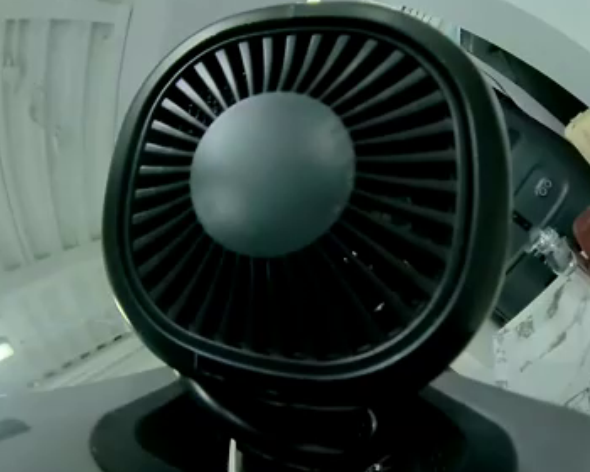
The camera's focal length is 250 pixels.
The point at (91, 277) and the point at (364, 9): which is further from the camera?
The point at (91, 277).
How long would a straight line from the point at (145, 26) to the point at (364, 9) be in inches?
60.9 in.
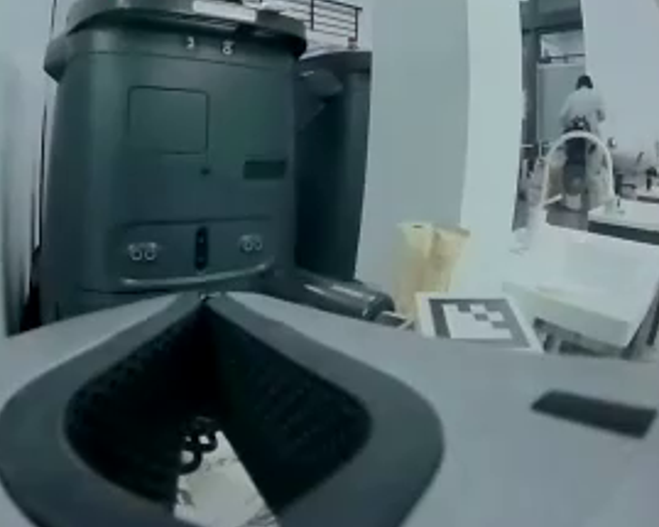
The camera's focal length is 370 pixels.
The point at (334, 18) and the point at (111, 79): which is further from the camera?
The point at (334, 18).
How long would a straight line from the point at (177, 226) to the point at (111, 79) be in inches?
11.7 in.
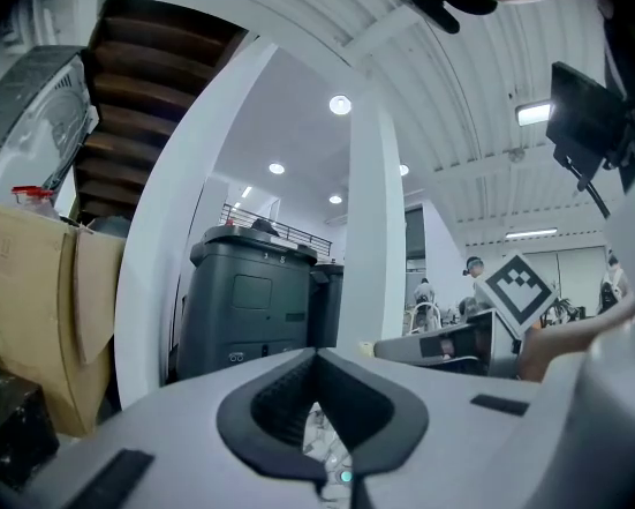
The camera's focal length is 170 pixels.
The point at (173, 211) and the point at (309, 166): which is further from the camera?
The point at (309, 166).
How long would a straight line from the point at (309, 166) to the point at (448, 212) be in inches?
161.2 in.
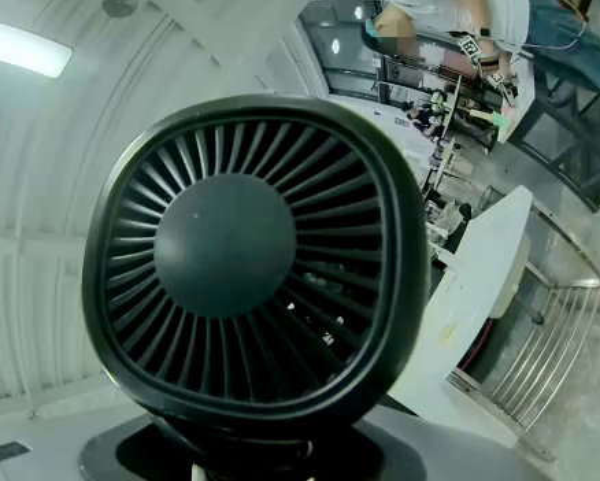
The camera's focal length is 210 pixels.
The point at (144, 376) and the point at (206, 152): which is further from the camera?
The point at (206, 152).
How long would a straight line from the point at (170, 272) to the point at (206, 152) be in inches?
1.7 in.
